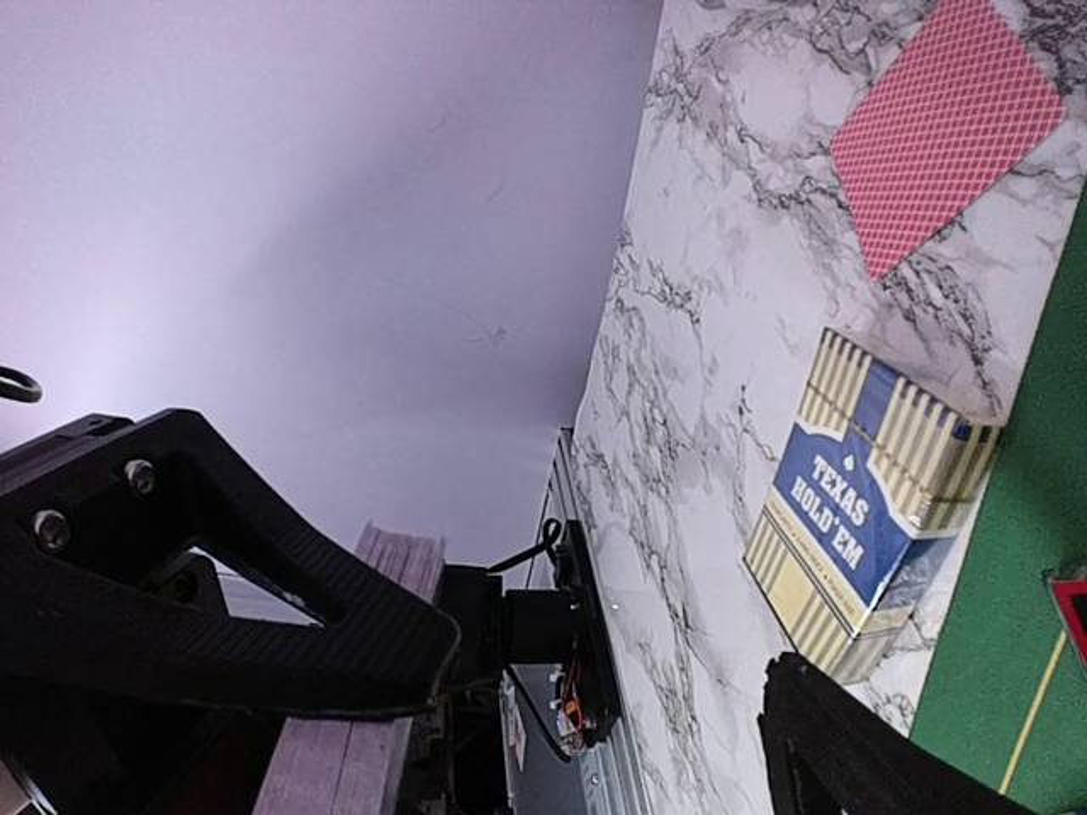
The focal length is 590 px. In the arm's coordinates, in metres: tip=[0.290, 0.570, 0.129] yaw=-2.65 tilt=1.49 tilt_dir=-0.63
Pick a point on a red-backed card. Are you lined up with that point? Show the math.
Red-backed card: at (963, 102)
Where the gripper would land if lowered vertically: (964, 653)
Gap right in the picture ≈ 0.086 m
Gap up in the picture ≈ 0.121 m
Picture right, in the arm's axes = (cos(yaw), sin(yaw)) = (cos(-2.65), sin(-2.65)) = (-0.882, -0.472)
Picture up, in the arm's axes = (-sin(yaw), cos(yaw)) = (0.472, -0.882)
Move = gap right × picture right + gap up × picture up = 0.086 × (-0.882, -0.472) + 0.121 × (0.472, -0.882) = (-0.019, -0.147) m
Target = tip + move = (0.290, 0.570) + (-0.019, -0.147) = (0.271, 0.423) m
Distance to move = √((-0.019)² + (-0.147)²) = 0.148 m
Lined up (within 0.02 m)? 0.148 ≥ 0.02, so no
